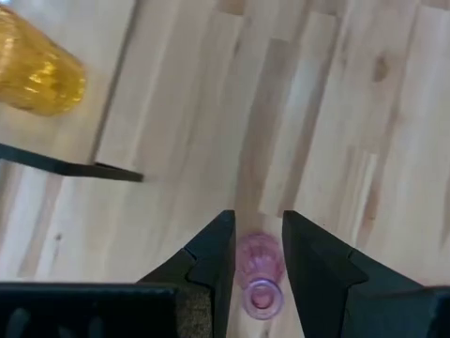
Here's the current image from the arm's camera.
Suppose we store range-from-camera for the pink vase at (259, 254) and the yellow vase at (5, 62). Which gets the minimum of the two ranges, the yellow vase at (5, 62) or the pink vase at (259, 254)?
the yellow vase

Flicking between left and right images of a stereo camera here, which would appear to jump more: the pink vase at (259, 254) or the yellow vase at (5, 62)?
the yellow vase

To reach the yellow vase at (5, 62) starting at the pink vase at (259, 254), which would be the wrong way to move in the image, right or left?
right

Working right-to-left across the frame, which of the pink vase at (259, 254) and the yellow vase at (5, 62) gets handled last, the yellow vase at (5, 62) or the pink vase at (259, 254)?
the yellow vase

